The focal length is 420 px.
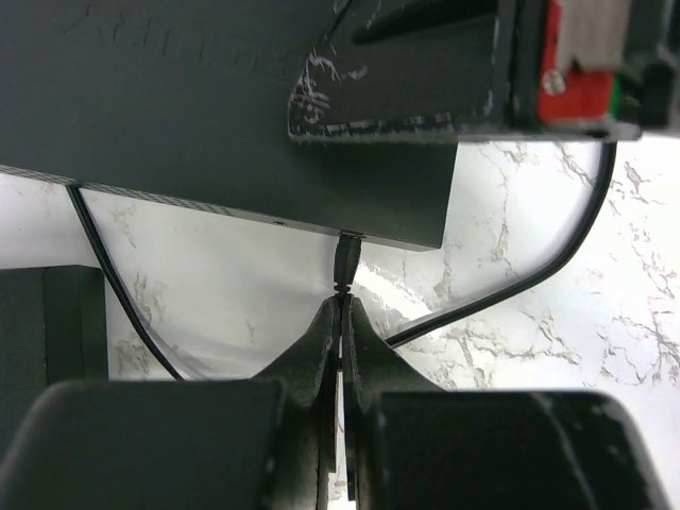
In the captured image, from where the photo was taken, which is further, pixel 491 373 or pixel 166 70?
pixel 491 373

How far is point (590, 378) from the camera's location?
0.17 m

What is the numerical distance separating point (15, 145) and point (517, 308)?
0.18 meters

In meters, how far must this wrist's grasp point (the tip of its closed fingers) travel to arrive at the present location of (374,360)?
0.06

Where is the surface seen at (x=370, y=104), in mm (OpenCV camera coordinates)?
(6, -35, 96)

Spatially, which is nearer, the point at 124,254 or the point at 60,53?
the point at 60,53

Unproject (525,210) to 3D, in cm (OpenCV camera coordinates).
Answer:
(7.3, -1.9, 16.8)

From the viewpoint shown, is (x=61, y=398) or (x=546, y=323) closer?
(x=61, y=398)

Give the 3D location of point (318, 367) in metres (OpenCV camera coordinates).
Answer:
(-0.006, 0.023, 0.087)

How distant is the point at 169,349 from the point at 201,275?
29 millimetres

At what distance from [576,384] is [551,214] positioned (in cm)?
7.0

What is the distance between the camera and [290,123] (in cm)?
12.0

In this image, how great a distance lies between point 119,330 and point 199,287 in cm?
3.2

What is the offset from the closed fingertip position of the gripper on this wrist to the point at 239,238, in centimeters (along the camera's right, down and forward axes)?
(-3.8, -2.5, 0.7)

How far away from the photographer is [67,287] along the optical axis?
12.5 centimetres

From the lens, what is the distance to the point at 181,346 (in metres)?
0.15

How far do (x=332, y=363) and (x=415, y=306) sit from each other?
7.5 centimetres

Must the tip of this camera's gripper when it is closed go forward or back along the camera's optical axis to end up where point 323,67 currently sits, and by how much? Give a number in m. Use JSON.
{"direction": "back", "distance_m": 0.043}

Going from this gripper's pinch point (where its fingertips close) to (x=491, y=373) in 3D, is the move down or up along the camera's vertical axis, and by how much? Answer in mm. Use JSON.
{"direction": "down", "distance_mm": 28}

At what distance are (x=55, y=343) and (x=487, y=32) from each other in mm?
134

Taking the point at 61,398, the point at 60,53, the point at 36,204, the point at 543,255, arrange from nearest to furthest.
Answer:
the point at 61,398 < the point at 60,53 < the point at 36,204 < the point at 543,255

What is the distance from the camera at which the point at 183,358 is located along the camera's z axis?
0.15 metres

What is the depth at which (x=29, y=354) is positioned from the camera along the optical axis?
114 millimetres

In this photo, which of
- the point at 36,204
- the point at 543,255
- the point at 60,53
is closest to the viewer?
the point at 60,53

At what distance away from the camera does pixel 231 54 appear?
0.13 metres

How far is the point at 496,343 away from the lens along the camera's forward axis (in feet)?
0.54

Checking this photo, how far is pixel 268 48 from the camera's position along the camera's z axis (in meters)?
0.13
